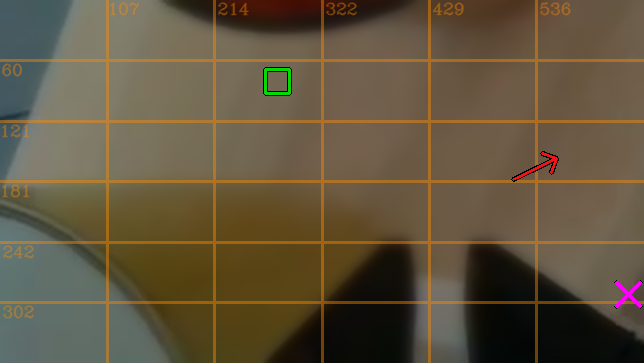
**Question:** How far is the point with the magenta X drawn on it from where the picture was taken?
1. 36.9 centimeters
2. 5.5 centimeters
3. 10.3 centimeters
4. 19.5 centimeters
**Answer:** 4

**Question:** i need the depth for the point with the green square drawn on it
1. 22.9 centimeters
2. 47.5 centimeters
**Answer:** 1

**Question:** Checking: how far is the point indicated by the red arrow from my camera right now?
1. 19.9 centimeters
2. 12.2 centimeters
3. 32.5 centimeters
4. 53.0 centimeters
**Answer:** 1

